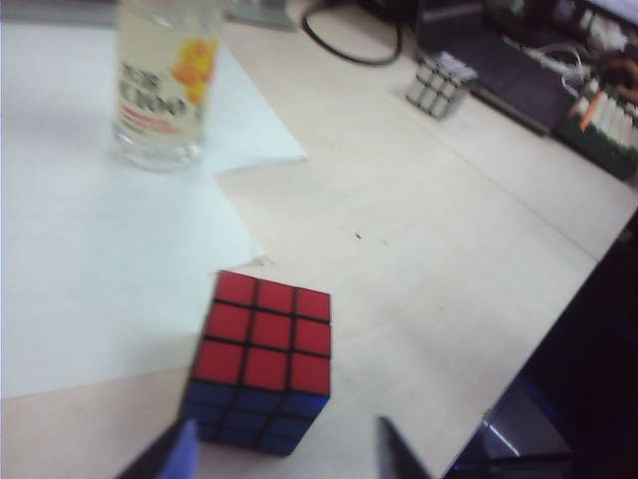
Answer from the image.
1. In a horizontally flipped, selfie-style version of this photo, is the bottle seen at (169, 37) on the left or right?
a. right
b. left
a. right
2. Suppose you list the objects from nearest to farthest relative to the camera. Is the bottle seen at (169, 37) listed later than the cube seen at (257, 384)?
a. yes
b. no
a. yes
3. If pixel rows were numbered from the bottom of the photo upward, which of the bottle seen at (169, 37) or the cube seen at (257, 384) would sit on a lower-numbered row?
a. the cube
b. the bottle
a. the cube
